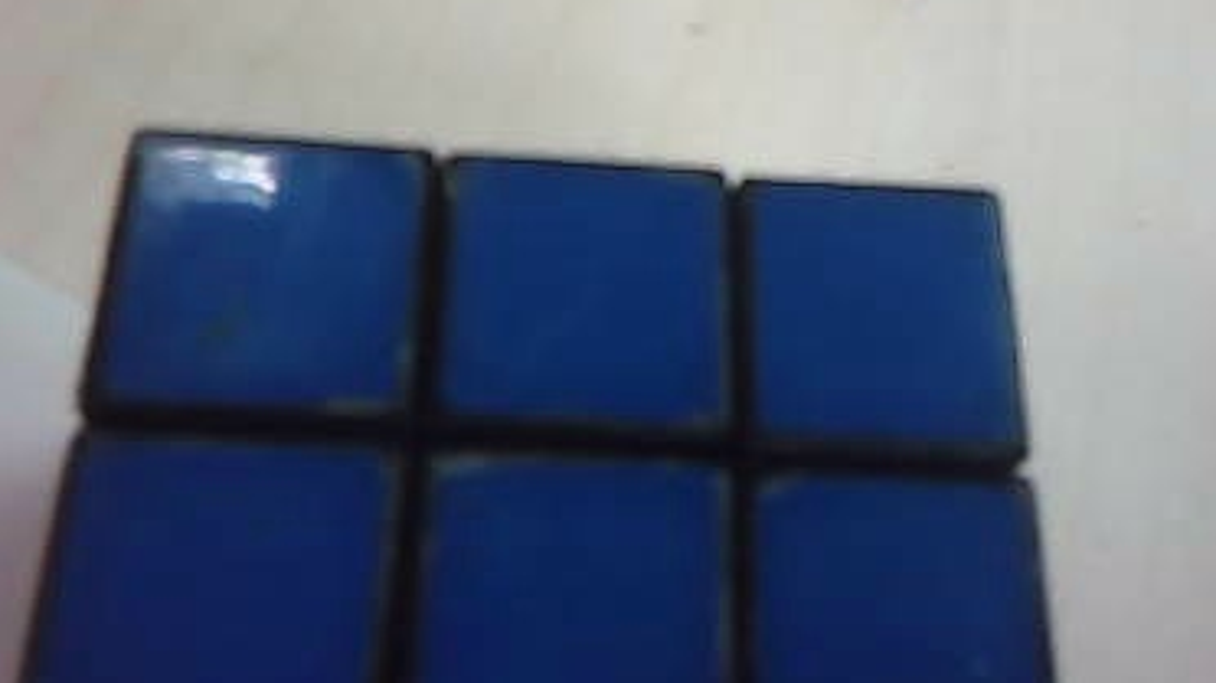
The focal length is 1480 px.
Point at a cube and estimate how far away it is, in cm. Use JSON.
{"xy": [576, 570], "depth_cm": 8.1}
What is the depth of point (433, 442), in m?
0.083
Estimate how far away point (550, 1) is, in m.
0.174
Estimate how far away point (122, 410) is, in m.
0.082
